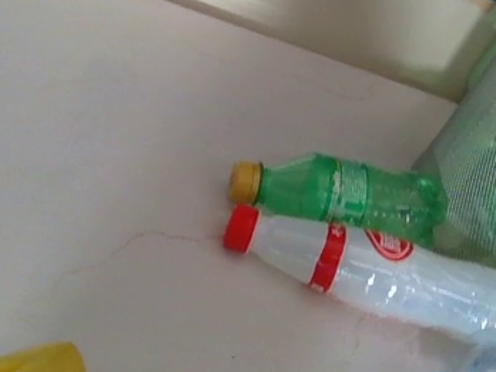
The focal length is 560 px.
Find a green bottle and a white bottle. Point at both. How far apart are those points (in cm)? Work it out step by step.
Green bottle: pixel (319, 187), depth ~ 38.8 cm
White bottle: pixel (374, 270), depth ~ 36.0 cm
Difference in the image plane ~ 6.2 cm
Depth difference = 38.8 - 36.0 = 2.8 cm
Total distance = sqrt(difference in the image plane**2 + depth difference**2) = sqrt(6.2**2 + 2.8**2) = 6.8 cm
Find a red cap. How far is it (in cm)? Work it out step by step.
Location: (244, 218)
Opposite edges: (233, 251), (248, 205)
Size in pixels = sqrt((248 - 233)**2 + (251 - 205)**2) = 48 px
Physical size ~ 3.1 cm
Distance = focal length * physical size / size in pixels = 560 * 3.1 / 48 = 36.2 cm
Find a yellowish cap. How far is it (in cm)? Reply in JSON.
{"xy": [247, 173], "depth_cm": 39.2}
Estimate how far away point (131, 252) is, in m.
0.338
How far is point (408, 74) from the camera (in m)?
0.706
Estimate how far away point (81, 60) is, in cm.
43.7
